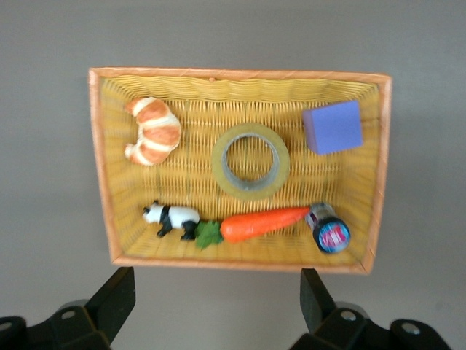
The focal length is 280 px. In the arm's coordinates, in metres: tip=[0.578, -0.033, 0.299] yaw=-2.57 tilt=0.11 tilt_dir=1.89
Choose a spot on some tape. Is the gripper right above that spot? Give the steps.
Tape: at (261, 189)
Where the gripper would land: (233, 187)
Offset right in the image ~ 0.041 m
Offset up in the image ~ -0.003 m
Image right, in the arm's axes = (cos(yaw), sin(yaw)) = (cos(-2.57), sin(-2.57)) = (-0.841, -0.541)
Image up, in the arm's axes = (-sin(yaw), cos(yaw)) = (0.541, -0.841)
Move = offset right * image right + offset up * image up = 0.041 * (-0.841, -0.541) + (-0.003) * (0.541, -0.841) = (-0.036, -0.020) m
Goal = tip + move = (0.578, -0.033) + (-0.036, -0.020) = (0.542, -0.053) m
Distance to move = sqrt((-0.036)**2 + (-0.020)**2) = 0.041 m
Lined up (within 0.02 m)? 0.041 >= 0.02, so no
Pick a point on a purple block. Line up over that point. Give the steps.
Purple block: at (332, 125)
Where the gripper would land: (233, 187)
Offset right in the image ~ 0.134 m
Offset up in the image ~ 0.085 m
Image right, in the arm's axes = (cos(yaw), sin(yaw)) = (cos(-2.57), sin(-2.57)) = (-0.841, -0.541)
Image up, in the arm's axes = (-sin(yaw), cos(yaw)) = (0.541, -0.841)
Move = offset right * image right + offset up * image up = 0.134 * (-0.841, -0.541) + 0.085 * (0.541, -0.841) = (-0.067, -0.144) m
Goal = tip + move = (0.578, -0.033) + (-0.067, -0.144) = (0.511, -0.177) m
Distance to move = sqrt((-0.067)**2 + (-0.144)**2) = 0.159 m
Already lined up (within 0.02 m)? 0.159 >= 0.02, so no
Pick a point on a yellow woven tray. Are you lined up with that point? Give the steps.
Yellow woven tray: at (211, 100)
Where the gripper would land: (233, 187)
Offset right in the image ~ -0.031 m
Offset up in the image ~ 0.126 m
Image right, in the arm's axes = (cos(yaw), sin(yaw)) = (cos(-2.57), sin(-2.57)) = (-0.841, -0.541)
Image up, in the arm's axes = (-sin(yaw), cos(yaw)) = (0.541, -0.841)
Move = offset right * image right + offset up * image up = -0.031 * (-0.841, -0.541) + 0.126 * (0.541, -0.841) = (0.094, -0.089) m
Goal = tip + move = (0.578, -0.033) + (0.094, -0.089) = (0.672, -0.122) m
Distance to move = sqrt(0.094**2 + (-0.089)**2) = 0.129 m
Lined up (within 0.02 m)? 0.129 >= 0.02, so no
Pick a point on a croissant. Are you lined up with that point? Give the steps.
Croissant: at (159, 131)
Where the gripper would land: (233, 187)
Offset right in the image ~ -0.100 m
Offset up in the image ~ 0.082 m
Image right, in the arm's axes = (cos(yaw), sin(yaw)) = (cos(-2.57), sin(-2.57)) = (-0.841, -0.541)
Image up, in the arm's axes = (-sin(yaw), cos(yaw)) = (0.541, -0.841)
Move = offset right * image right + offset up * image up = -0.100 * (-0.841, -0.541) + 0.082 * (0.541, -0.841) = (0.128, -0.015) m
Goal = tip + move = (0.578, -0.033) + (0.128, -0.015) = (0.706, -0.048) m
Distance to move = sqrt(0.128**2 + (-0.015)**2) = 0.129 m
Lined up (within 0.02 m)? 0.129 >= 0.02, so no
